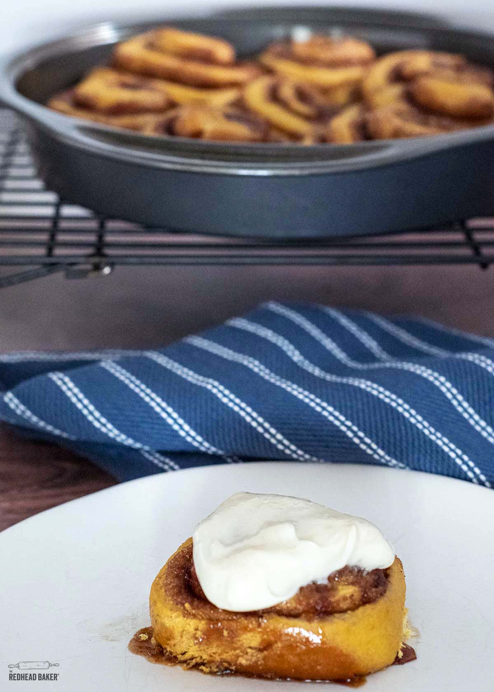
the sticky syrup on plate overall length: 8.3cm
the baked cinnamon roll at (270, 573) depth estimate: 36.3cm
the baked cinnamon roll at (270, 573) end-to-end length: 7.2cm
